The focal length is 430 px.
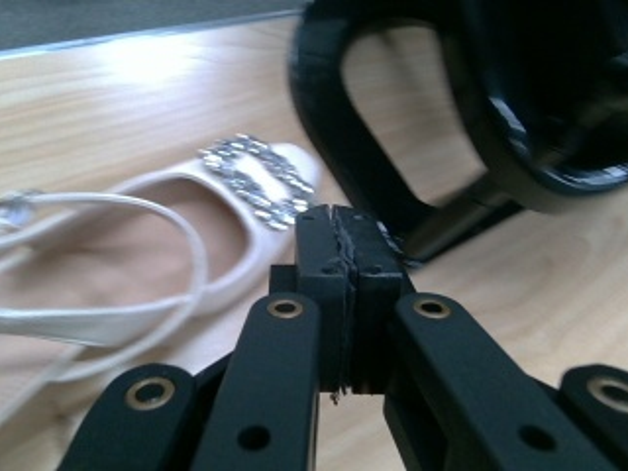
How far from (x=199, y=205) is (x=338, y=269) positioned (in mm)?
163

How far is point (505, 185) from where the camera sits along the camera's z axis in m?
0.176

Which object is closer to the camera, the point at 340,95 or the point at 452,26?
the point at 452,26

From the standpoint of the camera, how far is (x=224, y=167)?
22.1 centimetres

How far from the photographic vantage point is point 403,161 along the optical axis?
11.71 inches

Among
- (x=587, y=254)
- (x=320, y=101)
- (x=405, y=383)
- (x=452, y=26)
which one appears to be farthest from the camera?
(x=587, y=254)

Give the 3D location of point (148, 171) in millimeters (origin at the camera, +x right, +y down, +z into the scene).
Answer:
(-93, -36, 233)

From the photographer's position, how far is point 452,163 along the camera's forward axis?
0.313 m

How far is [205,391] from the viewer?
65 mm

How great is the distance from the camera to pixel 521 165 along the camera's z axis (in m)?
0.167

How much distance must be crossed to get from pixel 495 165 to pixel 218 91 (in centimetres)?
18.0

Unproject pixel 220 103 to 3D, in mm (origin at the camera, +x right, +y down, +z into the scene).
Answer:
(-60, -85, 270)

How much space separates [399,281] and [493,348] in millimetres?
22

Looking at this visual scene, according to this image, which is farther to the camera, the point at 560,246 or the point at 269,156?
the point at 560,246

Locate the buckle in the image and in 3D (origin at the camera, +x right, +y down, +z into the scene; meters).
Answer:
(261, 181), at (-0.027, -0.028, 0.218)

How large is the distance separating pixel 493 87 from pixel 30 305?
21.7 centimetres

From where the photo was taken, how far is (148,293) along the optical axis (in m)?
0.205

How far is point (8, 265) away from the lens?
0.189 m
